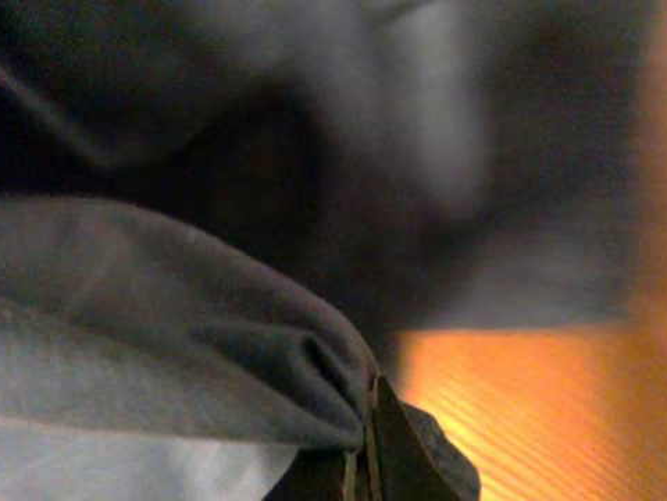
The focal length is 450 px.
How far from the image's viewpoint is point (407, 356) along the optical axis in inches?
7.13

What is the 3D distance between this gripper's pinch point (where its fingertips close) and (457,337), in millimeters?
100

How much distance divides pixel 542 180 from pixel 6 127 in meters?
0.199

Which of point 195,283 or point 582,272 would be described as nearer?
point 195,283

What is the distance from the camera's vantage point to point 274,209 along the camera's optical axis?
172mm

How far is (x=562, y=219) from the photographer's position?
0.184 metres

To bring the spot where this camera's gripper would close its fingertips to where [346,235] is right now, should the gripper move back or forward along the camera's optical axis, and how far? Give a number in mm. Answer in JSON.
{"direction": "forward", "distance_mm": 81}

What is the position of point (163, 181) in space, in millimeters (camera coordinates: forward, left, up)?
(168, 62, 25)

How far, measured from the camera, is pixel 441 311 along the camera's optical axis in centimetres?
18.1

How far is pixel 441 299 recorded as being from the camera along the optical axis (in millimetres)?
181

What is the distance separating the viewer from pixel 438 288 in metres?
0.180

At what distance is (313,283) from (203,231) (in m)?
0.046

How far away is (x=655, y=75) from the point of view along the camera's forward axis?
184 mm

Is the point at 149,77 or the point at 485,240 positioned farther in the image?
the point at 485,240

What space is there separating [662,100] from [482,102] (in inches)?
3.28

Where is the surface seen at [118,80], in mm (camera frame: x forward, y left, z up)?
(159, 74, 59)

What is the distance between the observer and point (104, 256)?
6.32 inches

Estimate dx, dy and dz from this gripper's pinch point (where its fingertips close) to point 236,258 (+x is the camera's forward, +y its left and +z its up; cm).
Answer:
(6.5, 3.8, 3.2)

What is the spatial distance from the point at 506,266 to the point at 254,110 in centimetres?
11.7

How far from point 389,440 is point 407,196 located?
12.3cm

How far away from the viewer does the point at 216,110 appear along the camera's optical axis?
0.541ft

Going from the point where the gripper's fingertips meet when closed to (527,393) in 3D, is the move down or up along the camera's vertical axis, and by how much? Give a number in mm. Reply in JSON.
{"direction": "down", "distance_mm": 27}

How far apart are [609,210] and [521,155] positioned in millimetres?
47

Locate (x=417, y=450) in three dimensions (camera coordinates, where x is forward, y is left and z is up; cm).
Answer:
(6.3, -1.2, -2.8)

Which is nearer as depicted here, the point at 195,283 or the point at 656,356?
the point at 195,283
